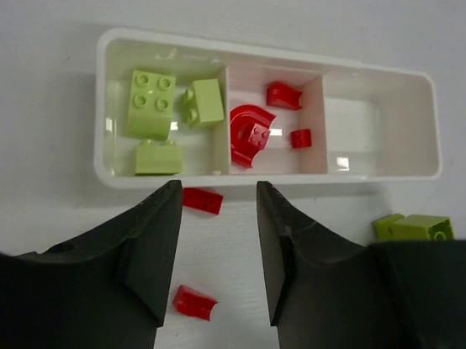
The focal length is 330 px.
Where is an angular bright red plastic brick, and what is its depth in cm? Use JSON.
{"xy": [190, 302], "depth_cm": 24.7}
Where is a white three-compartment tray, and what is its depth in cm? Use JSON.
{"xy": [370, 115], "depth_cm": 34.3}
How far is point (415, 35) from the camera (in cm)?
38.5
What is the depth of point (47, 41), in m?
0.241
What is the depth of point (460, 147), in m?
0.392
